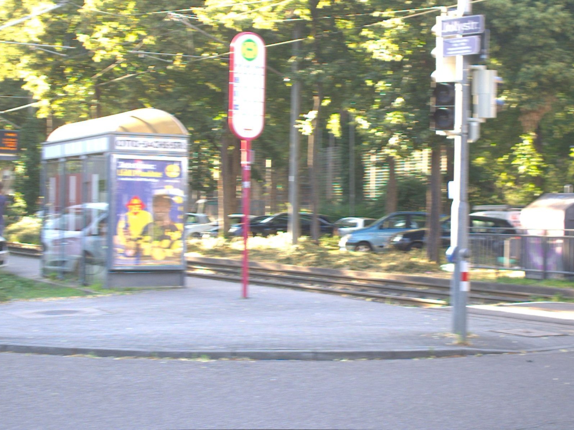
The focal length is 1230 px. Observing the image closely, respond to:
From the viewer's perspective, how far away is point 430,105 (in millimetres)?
30304

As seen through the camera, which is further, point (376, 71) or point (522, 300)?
point (376, 71)

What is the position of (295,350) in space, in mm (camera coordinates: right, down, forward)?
(78, 1325, 12057)

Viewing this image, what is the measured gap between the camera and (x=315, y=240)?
34.9m

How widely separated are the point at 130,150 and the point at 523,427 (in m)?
12.7

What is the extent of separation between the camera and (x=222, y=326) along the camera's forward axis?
15.1m

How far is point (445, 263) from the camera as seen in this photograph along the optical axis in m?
29.4

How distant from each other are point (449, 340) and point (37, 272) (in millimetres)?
13801

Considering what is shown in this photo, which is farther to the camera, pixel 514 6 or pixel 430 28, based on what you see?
pixel 430 28

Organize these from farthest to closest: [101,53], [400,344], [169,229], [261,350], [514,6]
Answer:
[101,53] > [514,6] > [169,229] > [400,344] > [261,350]

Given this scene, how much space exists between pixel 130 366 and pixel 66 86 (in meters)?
37.7

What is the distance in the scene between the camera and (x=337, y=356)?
39.1ft

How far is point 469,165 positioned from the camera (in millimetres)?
53813

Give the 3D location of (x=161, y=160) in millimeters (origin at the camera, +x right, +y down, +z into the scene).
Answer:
(-2067, -887, 20164)

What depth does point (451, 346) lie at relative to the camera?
12743 millimetres

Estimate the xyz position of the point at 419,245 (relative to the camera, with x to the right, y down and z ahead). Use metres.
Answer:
(3.74, 0.85, 34.91)

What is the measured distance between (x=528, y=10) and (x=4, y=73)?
33.3m

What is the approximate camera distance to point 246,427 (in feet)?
27.0

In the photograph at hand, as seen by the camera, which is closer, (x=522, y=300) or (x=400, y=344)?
(x=400, y=344)

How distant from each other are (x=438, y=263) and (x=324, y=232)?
6.37 meters

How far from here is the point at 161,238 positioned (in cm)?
2018

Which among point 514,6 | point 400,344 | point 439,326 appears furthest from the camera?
point 514,6

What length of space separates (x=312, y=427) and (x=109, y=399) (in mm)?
1864
